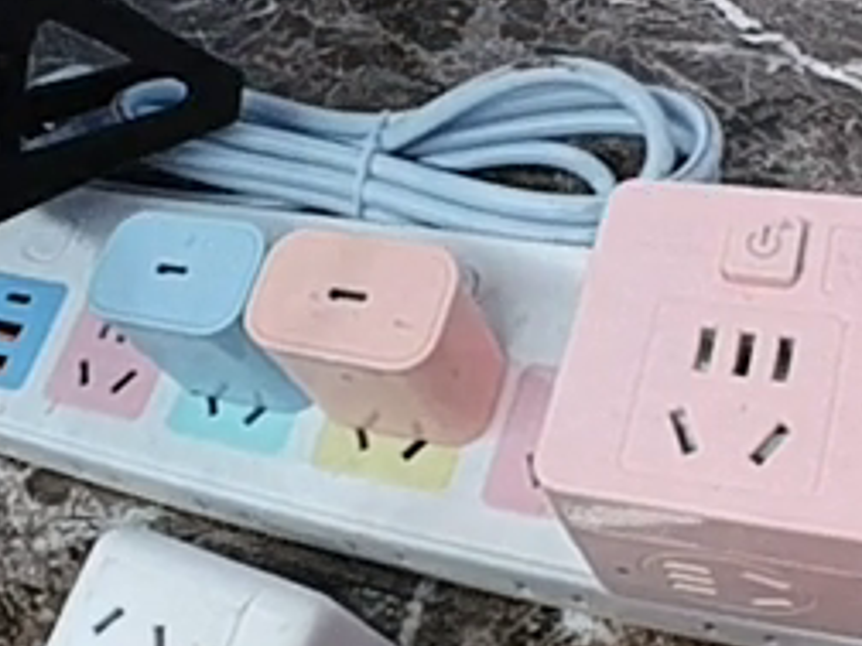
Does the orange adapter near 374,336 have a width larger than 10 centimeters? No
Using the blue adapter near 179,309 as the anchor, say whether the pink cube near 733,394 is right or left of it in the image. Right
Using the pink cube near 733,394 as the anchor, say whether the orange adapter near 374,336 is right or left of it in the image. Left
